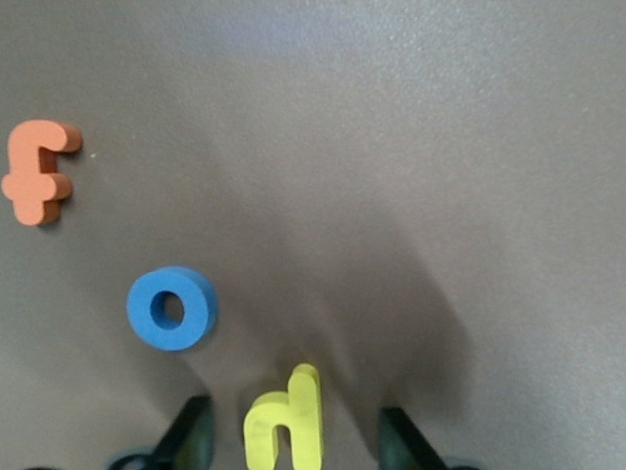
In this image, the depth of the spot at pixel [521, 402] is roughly 5.5 inches.
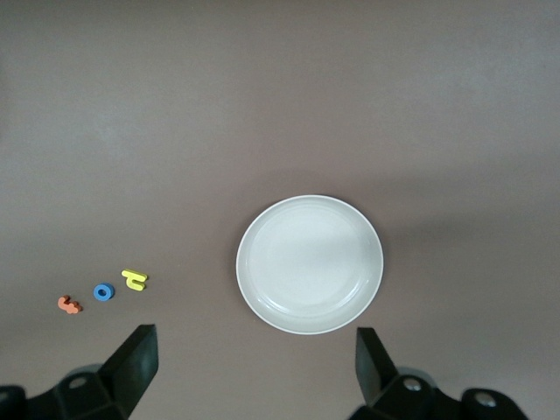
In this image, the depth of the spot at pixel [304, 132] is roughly 17.4 inches.
